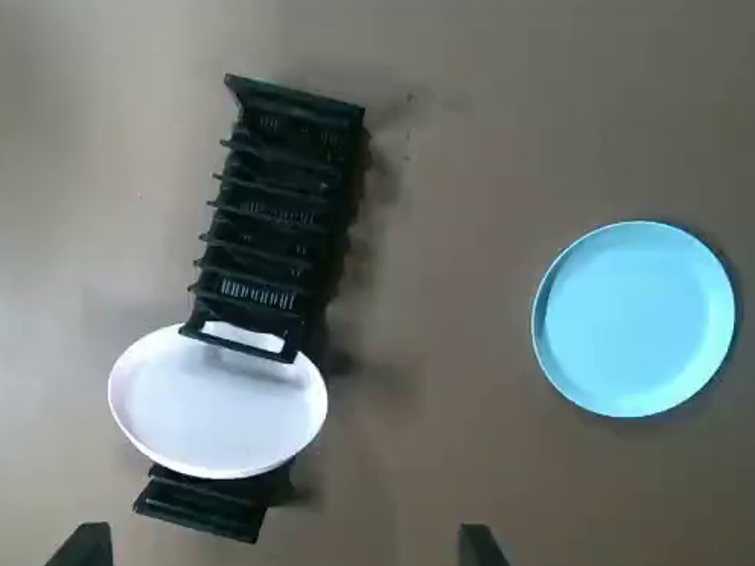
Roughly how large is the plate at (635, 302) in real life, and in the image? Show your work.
True size ≈ 18.3 cm
Edges: (532, 318), (734, 318)
Apparent size = 734 - 532 = 202 px
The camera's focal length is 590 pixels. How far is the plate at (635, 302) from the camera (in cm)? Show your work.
Depth = focal length × true size / apparent size = 590 × 18.3 / 202 = 53.5 cm
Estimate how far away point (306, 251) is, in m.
0.54
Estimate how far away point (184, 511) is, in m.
0.55
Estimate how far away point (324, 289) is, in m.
0.58
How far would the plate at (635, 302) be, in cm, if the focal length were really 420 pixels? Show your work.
Depth = focal length × true size / apparent size = 420 × 18.3 / 202 = 38.0 cm
